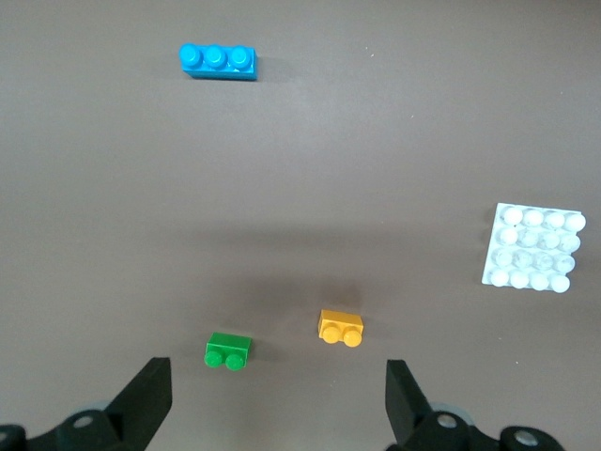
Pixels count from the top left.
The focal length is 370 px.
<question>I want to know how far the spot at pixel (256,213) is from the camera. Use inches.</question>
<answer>Estimated at 21.4 in.</answer>
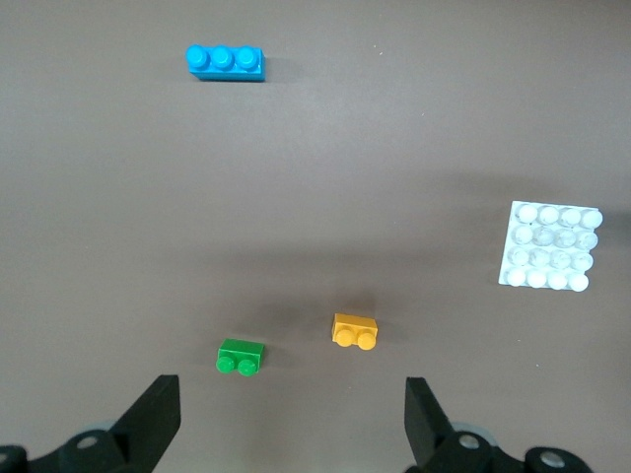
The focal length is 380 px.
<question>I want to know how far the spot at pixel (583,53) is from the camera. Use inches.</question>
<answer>Estimated at 20.6 in.</answer>
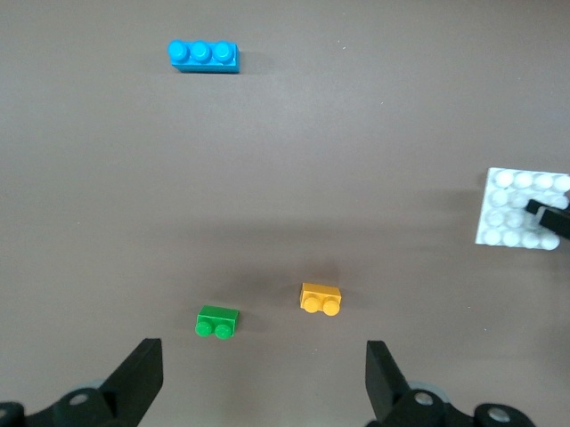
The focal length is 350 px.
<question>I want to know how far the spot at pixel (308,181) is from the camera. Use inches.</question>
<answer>Estimated at 22.0 in.</answer>
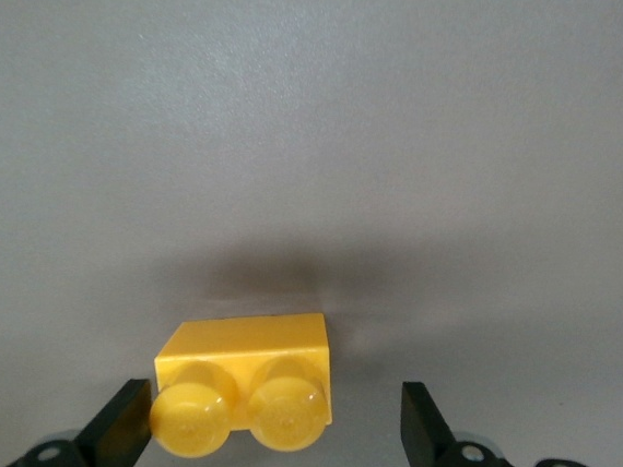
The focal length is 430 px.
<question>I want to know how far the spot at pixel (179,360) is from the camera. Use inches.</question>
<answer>Estimated at 6.1 in.</answer>
